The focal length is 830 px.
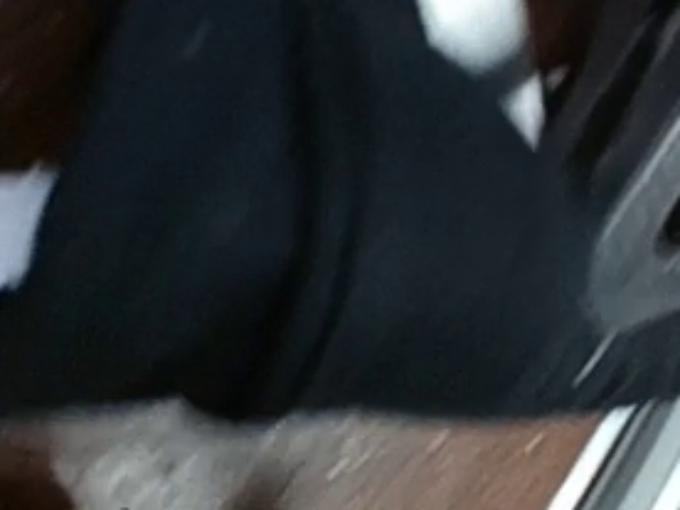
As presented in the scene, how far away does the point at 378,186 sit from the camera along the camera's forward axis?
7.0 centimetres

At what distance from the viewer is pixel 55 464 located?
111 millimetres

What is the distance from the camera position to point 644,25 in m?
0.116

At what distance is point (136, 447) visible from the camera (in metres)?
0.118

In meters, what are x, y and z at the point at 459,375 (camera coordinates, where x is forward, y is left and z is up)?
(0.085, -0.012, -0.013)

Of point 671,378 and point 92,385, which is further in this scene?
point 671,378

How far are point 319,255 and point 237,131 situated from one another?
0.47 inches

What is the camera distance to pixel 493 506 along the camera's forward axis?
16.0 cm

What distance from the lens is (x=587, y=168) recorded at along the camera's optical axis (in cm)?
10.9

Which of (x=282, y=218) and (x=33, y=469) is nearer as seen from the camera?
(x=282, y=218)

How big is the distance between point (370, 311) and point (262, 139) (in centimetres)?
1.8

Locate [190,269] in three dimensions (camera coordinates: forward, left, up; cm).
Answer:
(6.4, 1.2, -0.1)

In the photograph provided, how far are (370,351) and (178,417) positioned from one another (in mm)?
57

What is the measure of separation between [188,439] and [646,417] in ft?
0.403

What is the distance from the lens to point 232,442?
128 millimetres

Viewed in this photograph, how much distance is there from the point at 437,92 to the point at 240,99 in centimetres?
2.3

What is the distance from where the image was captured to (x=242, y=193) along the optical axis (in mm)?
64

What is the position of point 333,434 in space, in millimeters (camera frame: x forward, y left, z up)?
(139, 1, -30)

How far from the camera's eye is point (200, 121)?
2.52 inches
